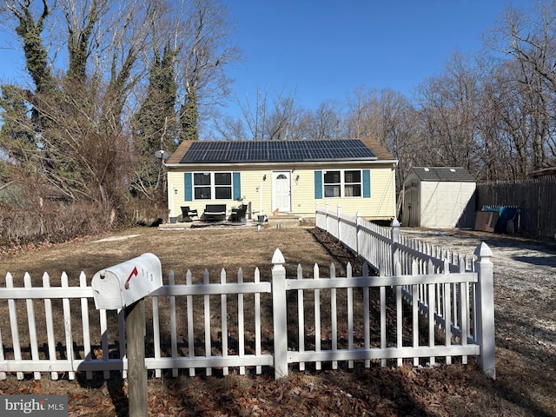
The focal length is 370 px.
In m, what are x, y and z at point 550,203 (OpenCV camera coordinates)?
(8.09, -0.14, 10.84)

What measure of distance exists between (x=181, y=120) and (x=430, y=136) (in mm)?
20090

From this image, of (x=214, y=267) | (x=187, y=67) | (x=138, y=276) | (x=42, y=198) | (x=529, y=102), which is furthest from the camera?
(x=187, y=67)

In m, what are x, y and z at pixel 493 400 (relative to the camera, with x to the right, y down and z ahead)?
(1.48, 1.32, 2.51)

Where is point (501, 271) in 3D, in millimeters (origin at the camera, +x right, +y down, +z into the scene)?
(3783, 1065, 6176)

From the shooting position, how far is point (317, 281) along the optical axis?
281cm

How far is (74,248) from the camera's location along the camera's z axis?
9.80 m

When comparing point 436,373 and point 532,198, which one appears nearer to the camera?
point 436,373

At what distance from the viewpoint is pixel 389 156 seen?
1683cm

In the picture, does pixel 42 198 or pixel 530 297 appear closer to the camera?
pixel 530 297

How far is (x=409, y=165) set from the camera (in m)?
32.7

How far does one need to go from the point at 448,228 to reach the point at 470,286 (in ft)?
36.5

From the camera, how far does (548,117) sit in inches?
749

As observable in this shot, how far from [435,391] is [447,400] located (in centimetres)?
11

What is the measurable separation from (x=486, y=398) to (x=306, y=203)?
47.4ft

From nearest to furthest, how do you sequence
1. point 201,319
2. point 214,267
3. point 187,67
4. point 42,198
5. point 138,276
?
point 138,276
point 201,319
point 214,267
point 42,198
point 187,67

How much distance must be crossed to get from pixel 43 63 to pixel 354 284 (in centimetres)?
2601

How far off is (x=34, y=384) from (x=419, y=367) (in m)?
3.04

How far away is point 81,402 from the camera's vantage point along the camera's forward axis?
260 centimetres

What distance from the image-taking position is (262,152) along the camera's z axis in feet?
58.5

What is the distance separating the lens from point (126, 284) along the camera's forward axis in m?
1.90

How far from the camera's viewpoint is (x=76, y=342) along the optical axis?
3.52 metres

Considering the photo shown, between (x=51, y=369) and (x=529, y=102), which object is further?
(x=529, y=102)
